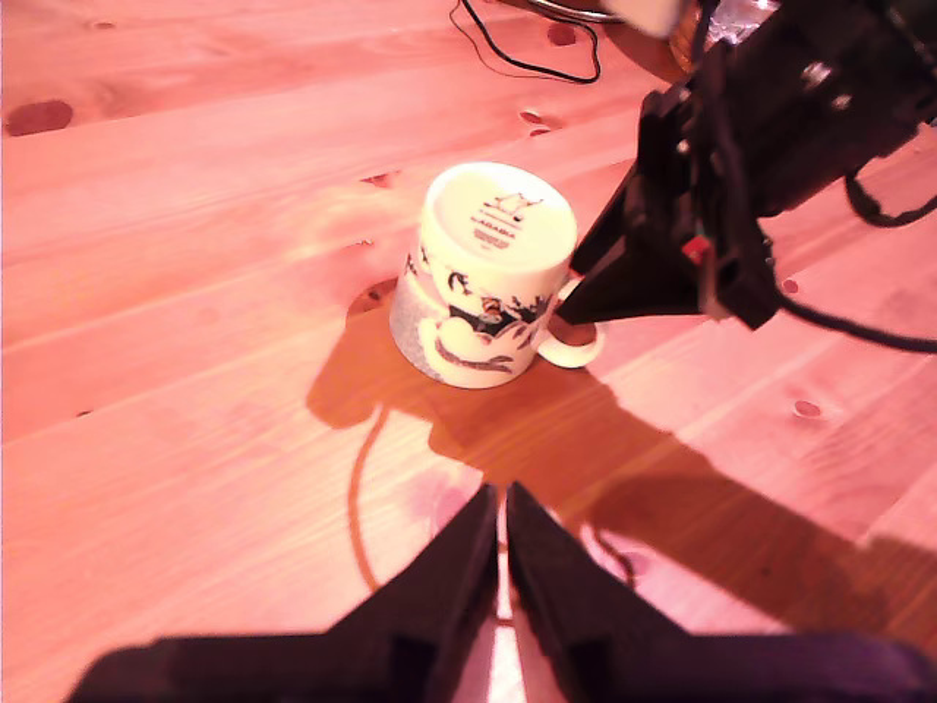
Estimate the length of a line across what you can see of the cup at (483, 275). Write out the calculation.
Physical span: about 10.9 cm
Endpoints: (458, 166), (508, 381)
Apparent span = sqrt((508 - 458)^2 + (381 - 166)^2) = 221 px
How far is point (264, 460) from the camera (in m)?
0.290
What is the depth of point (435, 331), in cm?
31.6
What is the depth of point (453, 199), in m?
0.297
